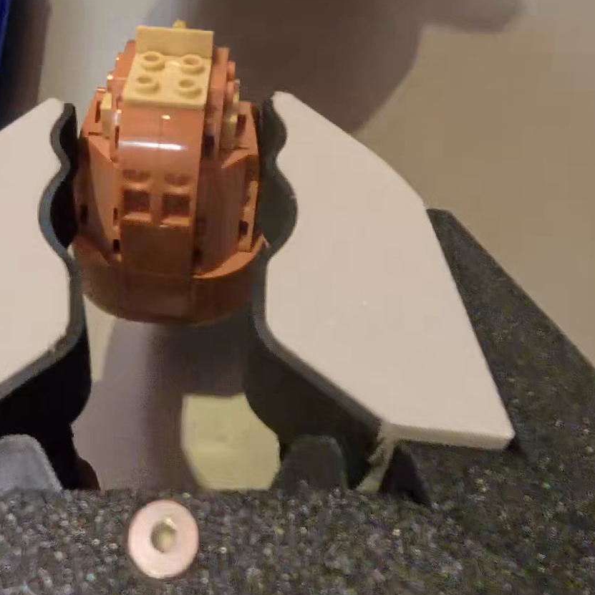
What depth does the camera see the surface at column 572, row 185 at? [millimeters] -> 215 mm
Of the surface at column 410, row 109 and the surface at column 366, row 428, which sits deeper in the scene? -> The surface at column 410, row 109
I need to know which is nearer the camera, the surface at column 124, row 508 or the surface at column 23, row 77. -> The surface at column 124, row 508
How far back from the surface at column 432, row 321 is the surface at column 482, row 238 along the optical axis? [millimeters] -> 124 mm
